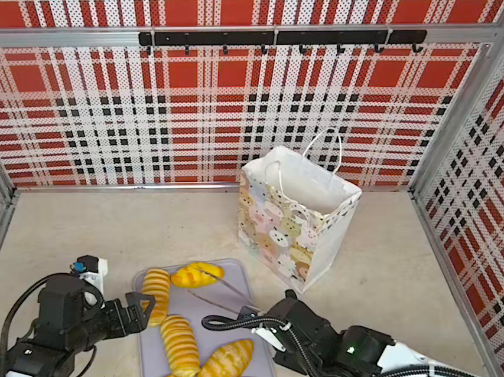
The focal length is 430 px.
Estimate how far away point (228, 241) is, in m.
1.115
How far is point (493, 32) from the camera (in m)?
0.910
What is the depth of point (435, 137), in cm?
113.4
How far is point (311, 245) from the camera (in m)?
0.884
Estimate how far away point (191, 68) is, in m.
0.994
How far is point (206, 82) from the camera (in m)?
1.032
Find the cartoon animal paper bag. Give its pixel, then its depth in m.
(294, 207), 0.848 m
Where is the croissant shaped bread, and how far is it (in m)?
(228, 362), 0.864 m
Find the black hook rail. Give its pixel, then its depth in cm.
(224, 39), 90.0 cm
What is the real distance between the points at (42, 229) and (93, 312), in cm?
52.4
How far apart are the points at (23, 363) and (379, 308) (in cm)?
77.1
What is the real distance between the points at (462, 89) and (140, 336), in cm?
93.8
